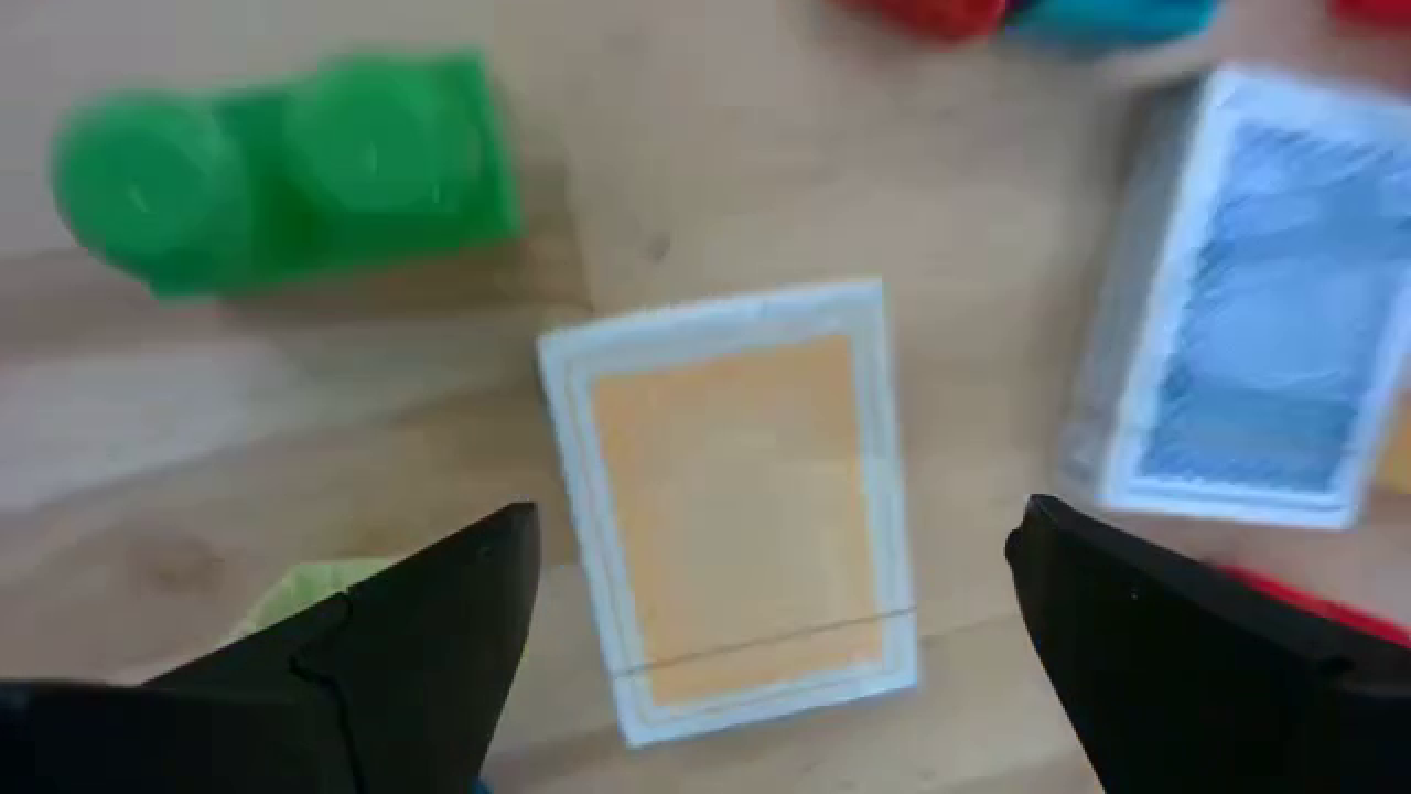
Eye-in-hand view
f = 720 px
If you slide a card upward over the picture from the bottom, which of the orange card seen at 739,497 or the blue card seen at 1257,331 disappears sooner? the orange card
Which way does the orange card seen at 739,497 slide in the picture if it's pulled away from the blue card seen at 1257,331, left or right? left
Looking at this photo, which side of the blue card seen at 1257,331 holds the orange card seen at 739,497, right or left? left
